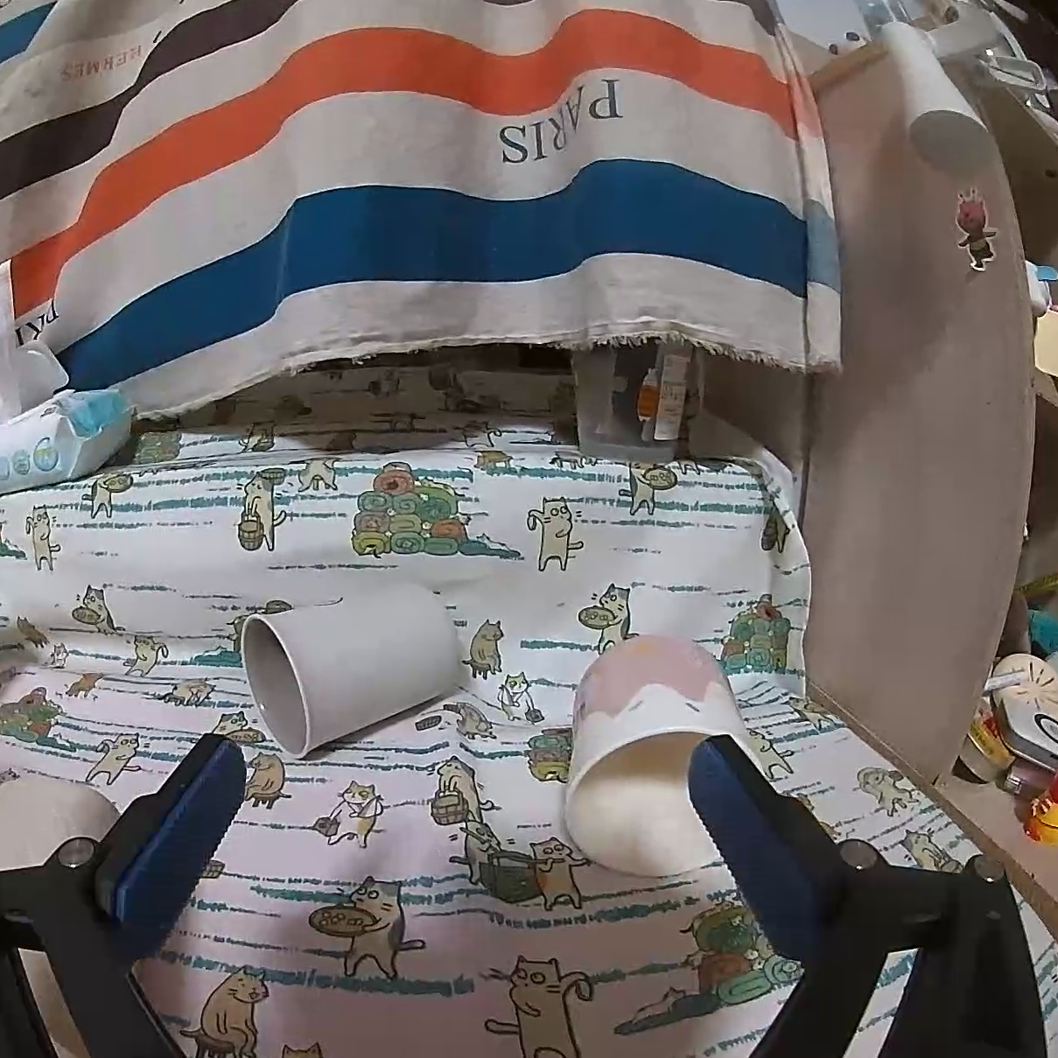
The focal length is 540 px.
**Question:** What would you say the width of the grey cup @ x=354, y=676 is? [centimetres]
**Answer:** Best guess: 7.1 centimetres.

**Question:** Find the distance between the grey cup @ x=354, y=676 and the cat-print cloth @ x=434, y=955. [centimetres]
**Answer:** My estimate is 14.7 centimetres.

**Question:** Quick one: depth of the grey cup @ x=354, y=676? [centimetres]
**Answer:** I'd say 27.1 centimetres.

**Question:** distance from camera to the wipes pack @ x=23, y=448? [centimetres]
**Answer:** The depth is 30.2 centimetres.

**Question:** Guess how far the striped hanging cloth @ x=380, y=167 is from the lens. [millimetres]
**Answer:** The camera is 252 millimetres from the striped hanging cloth @ x=380, y=167.

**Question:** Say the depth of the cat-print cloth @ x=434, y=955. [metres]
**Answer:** That's 0.163 metres.

